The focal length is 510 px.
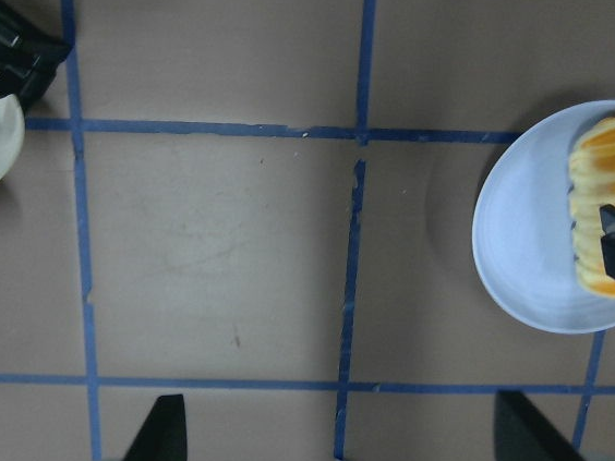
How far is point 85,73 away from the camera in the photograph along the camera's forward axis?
40.4 cm

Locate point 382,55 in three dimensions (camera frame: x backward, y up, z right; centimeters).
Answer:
(-40.4, 14.0, 5.9)

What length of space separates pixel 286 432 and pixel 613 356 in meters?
0.334

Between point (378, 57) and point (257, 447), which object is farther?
point (257, 447)

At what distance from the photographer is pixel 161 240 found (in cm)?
45.3

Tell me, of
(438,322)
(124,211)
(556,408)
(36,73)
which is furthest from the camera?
(556,408)

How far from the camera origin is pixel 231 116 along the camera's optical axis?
41.8 cm

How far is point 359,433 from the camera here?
526 millimetres

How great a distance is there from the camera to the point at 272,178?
43.7 cm

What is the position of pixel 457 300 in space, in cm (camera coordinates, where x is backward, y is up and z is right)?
(-48.2, -6.5, 14.1)

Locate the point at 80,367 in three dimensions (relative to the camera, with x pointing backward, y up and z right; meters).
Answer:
(-0.492, -0.132, -0.219)

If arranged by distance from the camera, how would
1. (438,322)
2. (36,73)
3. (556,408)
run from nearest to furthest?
(36,73) < (438,322) < (556,408)

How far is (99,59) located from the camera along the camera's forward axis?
0.400 meters

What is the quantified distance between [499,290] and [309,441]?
24.5 centimetres

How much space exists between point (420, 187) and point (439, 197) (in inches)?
0.79

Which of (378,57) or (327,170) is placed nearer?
(378,57)

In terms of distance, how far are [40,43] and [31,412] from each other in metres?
0.358

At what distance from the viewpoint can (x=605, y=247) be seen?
1.203 ft

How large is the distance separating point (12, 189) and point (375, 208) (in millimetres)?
314

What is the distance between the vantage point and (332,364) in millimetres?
499

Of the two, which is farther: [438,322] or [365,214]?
[438,322]

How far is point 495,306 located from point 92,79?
40.9 cm

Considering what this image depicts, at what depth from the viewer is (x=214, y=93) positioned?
411mm
